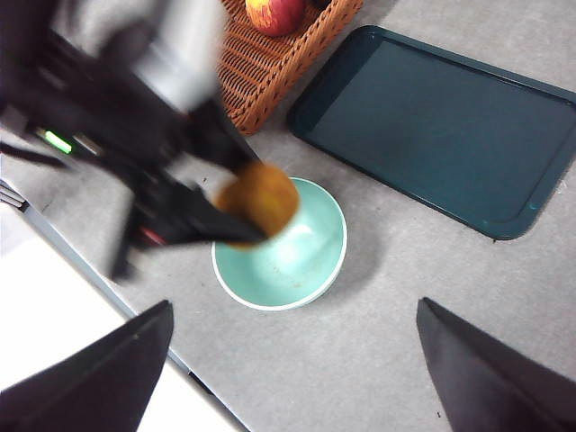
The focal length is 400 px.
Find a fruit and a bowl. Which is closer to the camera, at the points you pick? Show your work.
Fruit: at (259, 199), depth ≈ 27.0 cm
Bowl: at (310, 261), depth ≈ 38.9 cm
Comparison: 27.0 < 38.9
Closer to the camera: fruit
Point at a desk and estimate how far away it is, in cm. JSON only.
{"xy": [396, 325], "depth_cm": 34.6}
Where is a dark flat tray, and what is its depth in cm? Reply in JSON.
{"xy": [432, 126], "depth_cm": 40.8}
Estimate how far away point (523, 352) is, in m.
0.315
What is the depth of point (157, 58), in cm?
19.3
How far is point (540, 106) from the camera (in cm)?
38.6
